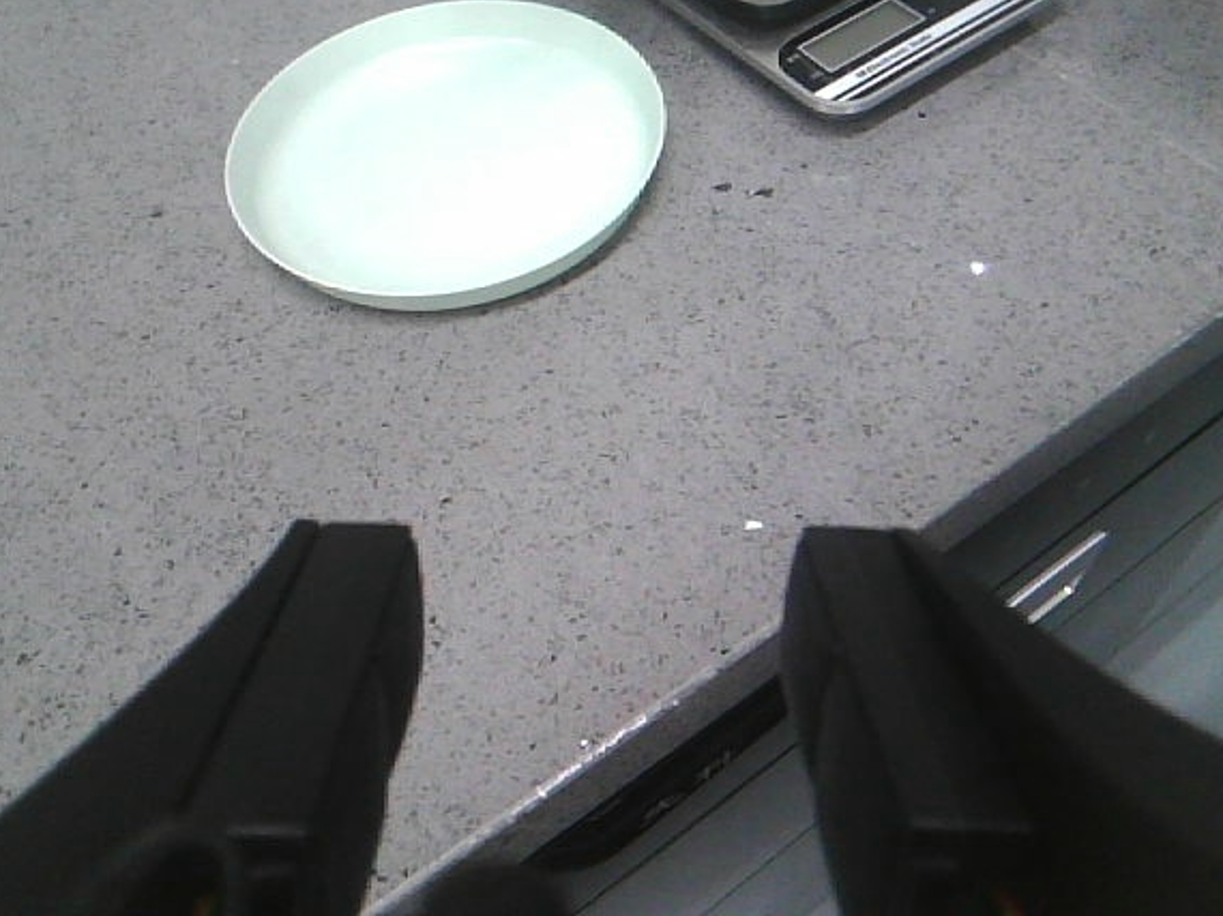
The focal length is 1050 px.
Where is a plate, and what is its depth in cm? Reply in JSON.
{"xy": [447, 149], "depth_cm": 45.5}
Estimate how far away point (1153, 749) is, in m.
0.07
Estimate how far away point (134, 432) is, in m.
0.38
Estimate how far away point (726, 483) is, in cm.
34.6
